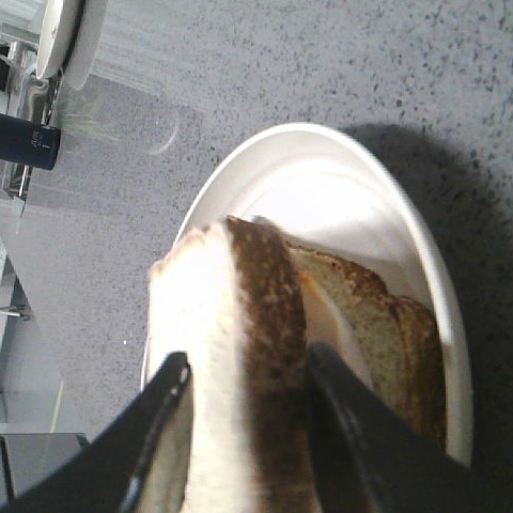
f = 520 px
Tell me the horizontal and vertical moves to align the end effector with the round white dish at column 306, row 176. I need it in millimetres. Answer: 22 right, 21 up
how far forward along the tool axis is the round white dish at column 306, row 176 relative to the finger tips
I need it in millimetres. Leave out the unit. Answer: 115
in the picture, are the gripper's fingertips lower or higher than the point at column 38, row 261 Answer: lower
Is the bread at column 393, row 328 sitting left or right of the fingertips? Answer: right
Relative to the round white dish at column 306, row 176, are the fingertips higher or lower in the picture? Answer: lower
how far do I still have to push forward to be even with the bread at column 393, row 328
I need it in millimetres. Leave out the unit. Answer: 34
